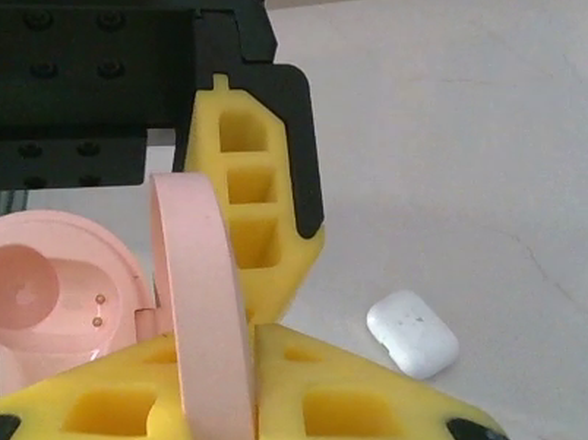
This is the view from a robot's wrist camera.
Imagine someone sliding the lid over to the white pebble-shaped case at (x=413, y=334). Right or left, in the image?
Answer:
right
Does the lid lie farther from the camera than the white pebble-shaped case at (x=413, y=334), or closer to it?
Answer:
closer
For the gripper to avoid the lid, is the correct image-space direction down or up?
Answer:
down
